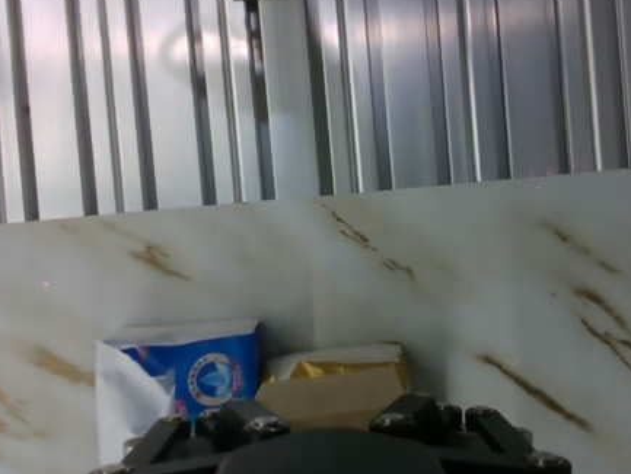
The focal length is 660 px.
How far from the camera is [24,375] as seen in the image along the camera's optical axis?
0.450 m

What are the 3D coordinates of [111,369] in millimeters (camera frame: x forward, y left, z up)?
(403, 122, -79)

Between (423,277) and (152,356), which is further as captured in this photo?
(423,277)

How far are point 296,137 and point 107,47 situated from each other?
0.458ft

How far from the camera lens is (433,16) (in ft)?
1.414

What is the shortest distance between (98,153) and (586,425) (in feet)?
1.215

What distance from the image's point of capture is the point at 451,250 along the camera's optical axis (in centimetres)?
43.3

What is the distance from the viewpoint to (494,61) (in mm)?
430

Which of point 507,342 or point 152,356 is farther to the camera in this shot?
point 507,342

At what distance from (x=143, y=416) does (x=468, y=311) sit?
8.38 inches

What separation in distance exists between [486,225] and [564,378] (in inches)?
4.47

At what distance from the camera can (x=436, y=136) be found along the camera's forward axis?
43.3 centimetres

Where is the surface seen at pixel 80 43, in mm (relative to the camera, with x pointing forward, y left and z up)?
(444, 156, 129)

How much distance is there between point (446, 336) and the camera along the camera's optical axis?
43.5cm

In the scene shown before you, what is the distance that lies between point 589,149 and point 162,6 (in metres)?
0.299

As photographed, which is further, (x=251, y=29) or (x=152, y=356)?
(x=251, y=29)

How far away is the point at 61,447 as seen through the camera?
45.0cm

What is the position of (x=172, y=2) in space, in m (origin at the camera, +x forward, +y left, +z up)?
(0.440, 0.095, 0.156)

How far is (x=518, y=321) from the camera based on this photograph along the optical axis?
432 millimetres

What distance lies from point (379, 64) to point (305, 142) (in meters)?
0.071

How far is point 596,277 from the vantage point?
1.406ft
